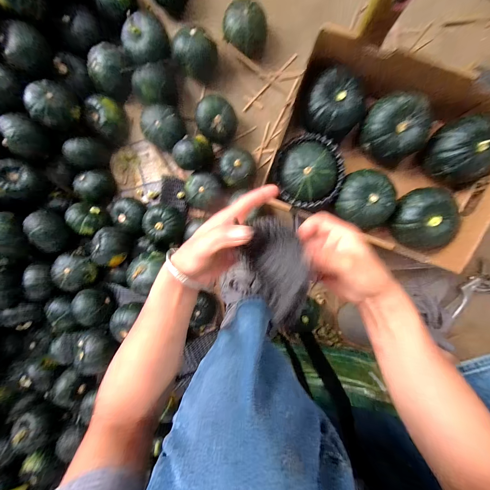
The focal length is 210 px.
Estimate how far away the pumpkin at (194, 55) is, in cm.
45.9
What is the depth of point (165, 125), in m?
0.448
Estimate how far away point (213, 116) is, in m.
0.435
